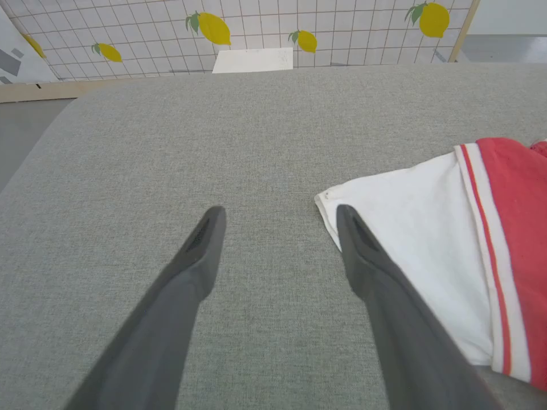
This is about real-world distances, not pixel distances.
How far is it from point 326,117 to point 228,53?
65.4 cm

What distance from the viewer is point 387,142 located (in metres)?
0.245

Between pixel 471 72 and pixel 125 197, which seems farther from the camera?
pixel 471 72

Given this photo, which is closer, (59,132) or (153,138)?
(153,138)

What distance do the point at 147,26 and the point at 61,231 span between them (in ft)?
2.475

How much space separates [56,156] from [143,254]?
0.183 meters

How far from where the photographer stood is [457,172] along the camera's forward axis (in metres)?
0.216

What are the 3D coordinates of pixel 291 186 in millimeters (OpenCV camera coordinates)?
(15, -16, 226)

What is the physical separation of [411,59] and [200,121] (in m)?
0.782

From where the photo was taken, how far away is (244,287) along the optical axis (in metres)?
0.185

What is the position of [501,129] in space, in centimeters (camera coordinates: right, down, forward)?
(20.8, -6.9, 24.7)

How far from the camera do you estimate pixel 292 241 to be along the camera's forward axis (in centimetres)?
19.9

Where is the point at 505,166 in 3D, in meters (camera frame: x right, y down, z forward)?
(0.176, -0.029, 0.207)

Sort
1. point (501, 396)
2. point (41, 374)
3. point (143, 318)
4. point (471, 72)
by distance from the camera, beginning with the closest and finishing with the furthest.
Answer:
point (143, 318)
point (501, 396)
point (41, 374)
point (471, 72)

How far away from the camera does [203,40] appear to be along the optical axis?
0.774m

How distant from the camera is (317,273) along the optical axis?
0.187m

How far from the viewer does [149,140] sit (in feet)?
0.906

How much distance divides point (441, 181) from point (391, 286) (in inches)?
7.10

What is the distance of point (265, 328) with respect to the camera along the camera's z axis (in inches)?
6.77

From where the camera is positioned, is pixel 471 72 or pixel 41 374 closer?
pixel 41 374

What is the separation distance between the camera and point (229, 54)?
2.577 ft

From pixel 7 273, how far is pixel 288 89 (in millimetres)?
311

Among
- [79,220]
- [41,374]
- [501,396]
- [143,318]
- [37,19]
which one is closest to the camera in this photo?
[143,318]
